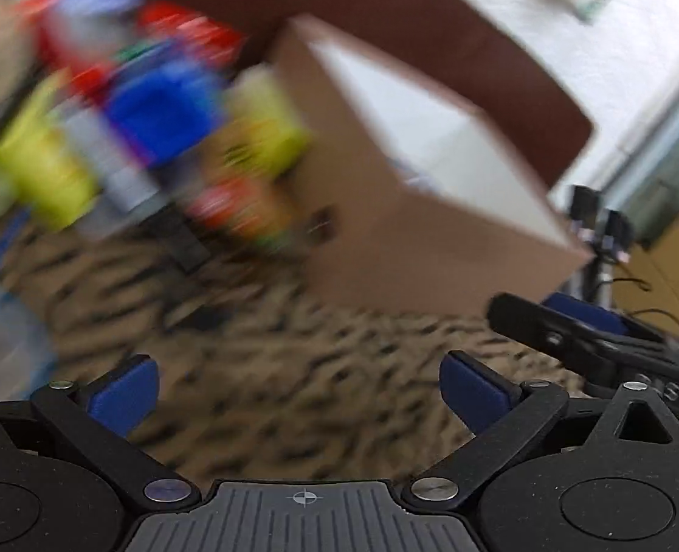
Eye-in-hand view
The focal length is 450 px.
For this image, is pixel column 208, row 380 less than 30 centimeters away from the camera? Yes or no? yes
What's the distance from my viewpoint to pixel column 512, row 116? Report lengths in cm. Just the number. 63.4
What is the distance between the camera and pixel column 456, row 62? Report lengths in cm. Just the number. 52.1
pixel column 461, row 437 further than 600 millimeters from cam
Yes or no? no
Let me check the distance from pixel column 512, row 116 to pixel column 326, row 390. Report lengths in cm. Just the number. 55.1
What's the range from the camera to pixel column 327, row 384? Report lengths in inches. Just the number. 10.9
